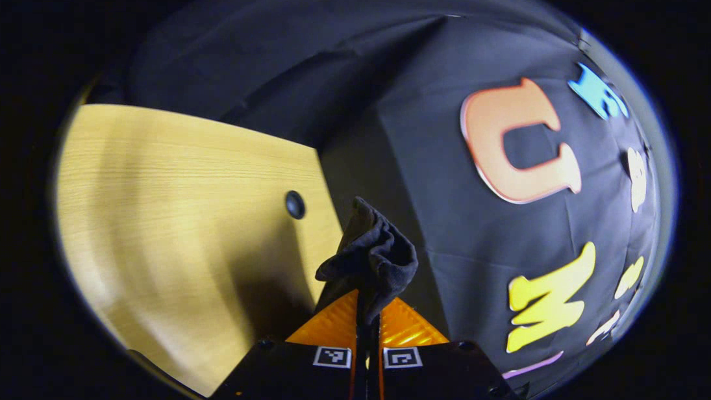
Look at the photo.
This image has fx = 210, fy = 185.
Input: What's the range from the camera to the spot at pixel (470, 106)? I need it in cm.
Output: 36.4 centimetres
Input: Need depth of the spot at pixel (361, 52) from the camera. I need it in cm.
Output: 42.6 centimetres
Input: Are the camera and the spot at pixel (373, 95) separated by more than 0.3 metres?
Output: yes
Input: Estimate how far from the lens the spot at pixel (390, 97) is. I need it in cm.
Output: 42.8 centimetres
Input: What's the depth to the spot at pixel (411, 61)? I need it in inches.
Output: 16.1 inches
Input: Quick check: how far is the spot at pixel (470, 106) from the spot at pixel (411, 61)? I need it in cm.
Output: 20.8 centimetres
